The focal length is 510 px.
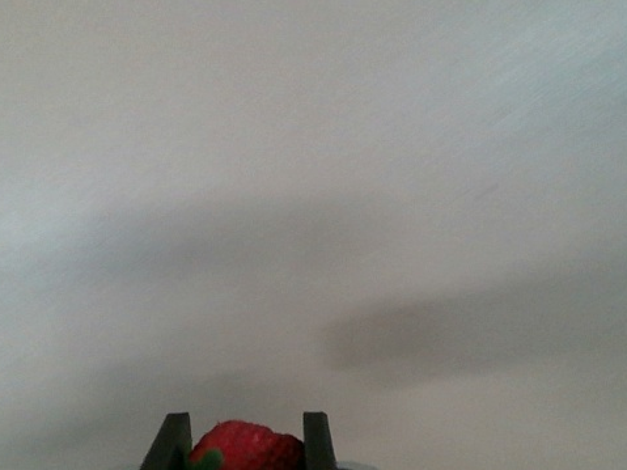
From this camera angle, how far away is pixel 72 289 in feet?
0.776

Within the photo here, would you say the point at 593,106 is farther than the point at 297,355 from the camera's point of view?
No

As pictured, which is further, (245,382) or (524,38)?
(245,382)

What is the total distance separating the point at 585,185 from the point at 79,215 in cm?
21.9

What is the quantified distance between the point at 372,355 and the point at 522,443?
0.249ft

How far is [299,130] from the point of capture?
0.216m

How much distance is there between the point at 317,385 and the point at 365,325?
0.036 meters

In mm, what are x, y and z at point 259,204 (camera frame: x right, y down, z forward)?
(-24, -13, 222)

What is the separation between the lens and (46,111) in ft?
0.738

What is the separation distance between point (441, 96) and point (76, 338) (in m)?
0.201

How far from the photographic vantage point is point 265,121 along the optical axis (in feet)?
0.712

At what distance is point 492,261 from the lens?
0.708ft

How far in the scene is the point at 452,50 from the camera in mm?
206

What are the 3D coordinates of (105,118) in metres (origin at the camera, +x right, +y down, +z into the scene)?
(-0.093, -0.052, 0.222)

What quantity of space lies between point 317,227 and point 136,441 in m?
0.142

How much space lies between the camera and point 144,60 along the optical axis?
0.714 ft

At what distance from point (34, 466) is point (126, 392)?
2.87 inches

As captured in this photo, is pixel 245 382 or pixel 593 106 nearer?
pixel 593 106

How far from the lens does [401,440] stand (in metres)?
0.230

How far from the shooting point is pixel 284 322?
0.228 m

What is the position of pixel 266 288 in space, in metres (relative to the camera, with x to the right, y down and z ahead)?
(-0.021, 0.024, 0.227)
